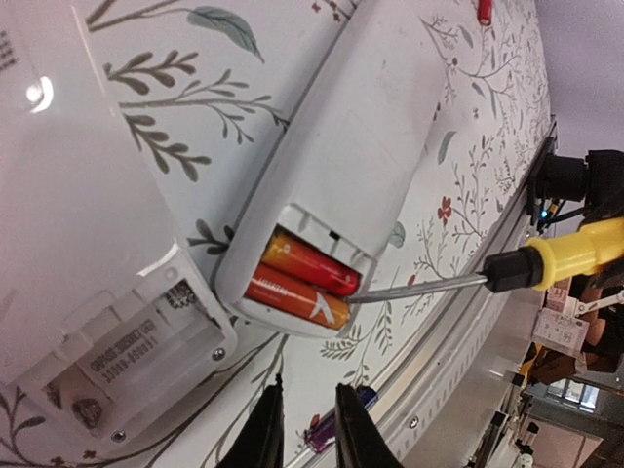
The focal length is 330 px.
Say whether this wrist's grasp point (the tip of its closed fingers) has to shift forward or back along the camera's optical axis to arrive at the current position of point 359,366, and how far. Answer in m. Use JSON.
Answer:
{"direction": "forward", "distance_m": 0.058}

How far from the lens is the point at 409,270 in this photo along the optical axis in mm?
167

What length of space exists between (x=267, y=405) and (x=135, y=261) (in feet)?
0.157

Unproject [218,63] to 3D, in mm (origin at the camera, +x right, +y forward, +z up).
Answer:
(-25, 83, 46)

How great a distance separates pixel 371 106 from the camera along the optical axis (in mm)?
101

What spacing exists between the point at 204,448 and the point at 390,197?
0.113 metres

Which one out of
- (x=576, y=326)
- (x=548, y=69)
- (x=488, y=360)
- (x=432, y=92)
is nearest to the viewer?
(x=432, y=92)

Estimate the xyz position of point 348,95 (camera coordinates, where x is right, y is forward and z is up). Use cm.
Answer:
(1.2, 9.3, 4.0)

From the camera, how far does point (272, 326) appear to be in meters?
0.096

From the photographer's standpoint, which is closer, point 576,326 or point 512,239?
point 512,239

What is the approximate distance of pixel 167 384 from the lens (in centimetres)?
7.4

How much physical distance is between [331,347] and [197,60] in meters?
0.118

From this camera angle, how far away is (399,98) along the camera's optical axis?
0.110 meters

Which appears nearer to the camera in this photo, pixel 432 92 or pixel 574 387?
pixel 432 92

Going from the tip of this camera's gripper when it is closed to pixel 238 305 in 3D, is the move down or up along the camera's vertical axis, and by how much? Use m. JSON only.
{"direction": "up", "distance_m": 0.032}

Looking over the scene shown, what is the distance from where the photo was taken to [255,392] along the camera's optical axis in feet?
0.363

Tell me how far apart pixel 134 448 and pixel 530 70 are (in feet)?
1.661

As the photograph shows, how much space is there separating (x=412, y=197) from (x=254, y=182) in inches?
3.59

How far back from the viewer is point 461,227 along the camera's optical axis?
0.680 feet

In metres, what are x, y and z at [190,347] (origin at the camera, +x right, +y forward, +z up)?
(-0.031, 0.081, -0.031)

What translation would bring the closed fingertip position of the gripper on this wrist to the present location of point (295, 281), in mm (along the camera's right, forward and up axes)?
(-4, 4, 36)

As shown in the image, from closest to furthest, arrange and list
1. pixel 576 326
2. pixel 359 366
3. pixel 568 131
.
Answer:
pixel 359 366, pixel 568 131, pixel 576 326

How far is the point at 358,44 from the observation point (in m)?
0.094

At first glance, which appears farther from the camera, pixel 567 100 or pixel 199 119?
pixel 567 100

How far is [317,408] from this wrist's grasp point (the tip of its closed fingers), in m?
0.051

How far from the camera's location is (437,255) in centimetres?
18.8

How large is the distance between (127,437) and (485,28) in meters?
0.321
